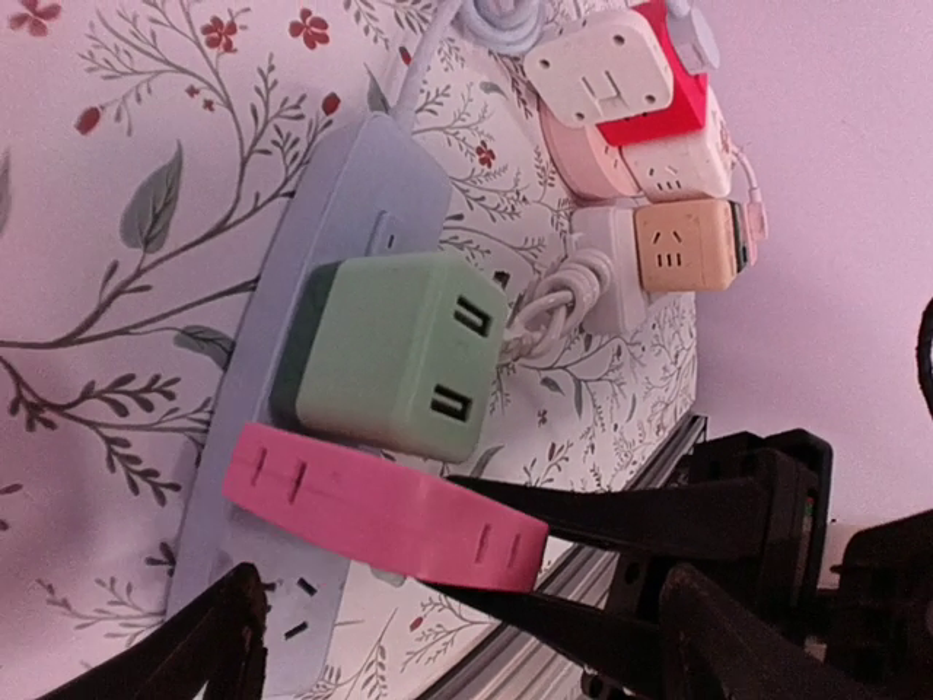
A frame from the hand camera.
* **gripper-closest of the power strip at (373, 196) and the white plug at (598, 69):** The power strip.
